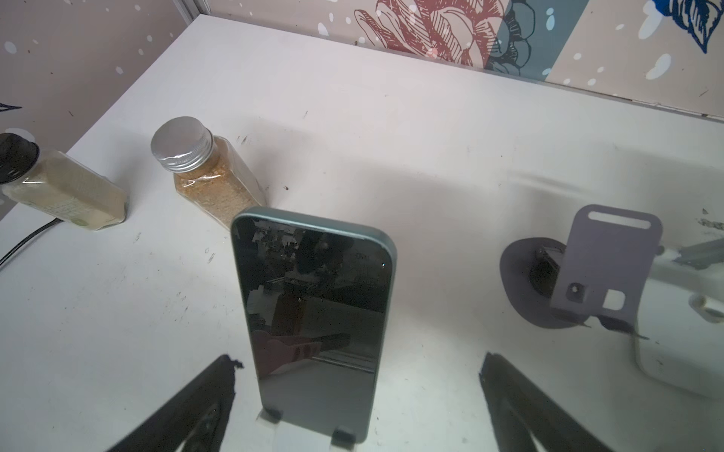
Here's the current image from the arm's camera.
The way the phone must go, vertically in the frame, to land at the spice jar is up.
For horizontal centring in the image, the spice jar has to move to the right.
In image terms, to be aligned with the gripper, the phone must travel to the right.
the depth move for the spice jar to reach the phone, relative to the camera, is closer
